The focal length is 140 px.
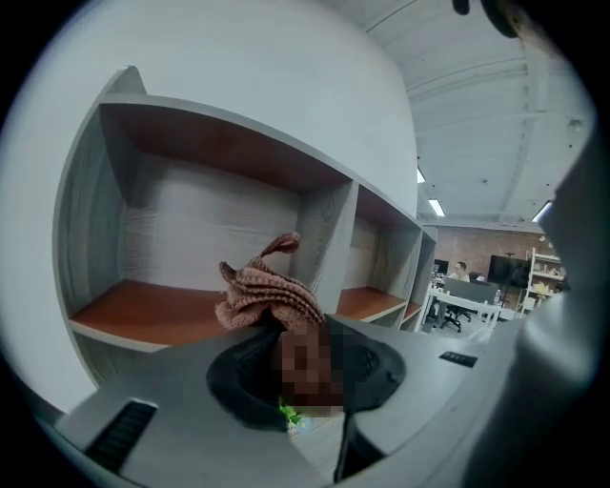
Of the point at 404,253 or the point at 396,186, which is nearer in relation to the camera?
the point at 404,253

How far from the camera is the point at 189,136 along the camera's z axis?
11.4cm

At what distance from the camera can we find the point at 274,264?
269 millimetres

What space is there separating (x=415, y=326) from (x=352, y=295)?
0.456 m

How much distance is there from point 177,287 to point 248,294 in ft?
0.636

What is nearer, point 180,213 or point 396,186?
point 180,213

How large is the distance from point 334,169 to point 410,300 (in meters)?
0.668

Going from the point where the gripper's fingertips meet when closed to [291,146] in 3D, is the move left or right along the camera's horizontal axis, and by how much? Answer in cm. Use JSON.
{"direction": "left", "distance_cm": 2.3}

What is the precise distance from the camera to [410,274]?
35.0cm

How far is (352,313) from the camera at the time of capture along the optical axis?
237mm

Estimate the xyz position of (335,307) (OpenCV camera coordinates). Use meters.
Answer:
(0.041, 0.087, 0.182)

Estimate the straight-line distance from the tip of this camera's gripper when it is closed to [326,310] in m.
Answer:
0.081

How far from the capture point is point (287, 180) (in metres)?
0.219

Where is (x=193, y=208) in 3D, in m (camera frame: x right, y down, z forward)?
(-0.175, -0.054, 0.188)

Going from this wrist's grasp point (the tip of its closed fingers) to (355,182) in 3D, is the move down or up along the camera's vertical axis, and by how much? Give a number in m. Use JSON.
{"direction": "up", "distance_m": 0.134}

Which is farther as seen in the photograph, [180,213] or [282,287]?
[180,213]

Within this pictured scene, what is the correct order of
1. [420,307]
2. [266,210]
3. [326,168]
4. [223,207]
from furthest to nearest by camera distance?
[420,307] → [266,210] → [223,207] → [326,168]

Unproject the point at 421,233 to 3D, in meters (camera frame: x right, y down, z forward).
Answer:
(0.329, -0.028, 0.342)

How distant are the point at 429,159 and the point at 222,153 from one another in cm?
307.2

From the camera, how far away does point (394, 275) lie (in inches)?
15.35

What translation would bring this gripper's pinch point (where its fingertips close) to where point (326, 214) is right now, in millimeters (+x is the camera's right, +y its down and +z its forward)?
(23, -95, 101)

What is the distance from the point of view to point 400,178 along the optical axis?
1.720ft

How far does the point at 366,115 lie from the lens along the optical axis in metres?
0.394

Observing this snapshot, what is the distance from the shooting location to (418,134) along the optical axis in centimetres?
140.8

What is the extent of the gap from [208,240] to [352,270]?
0.348m

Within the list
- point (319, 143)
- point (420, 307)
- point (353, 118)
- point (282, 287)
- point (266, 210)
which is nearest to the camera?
point (282, 287)

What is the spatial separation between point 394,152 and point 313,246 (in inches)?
23.21
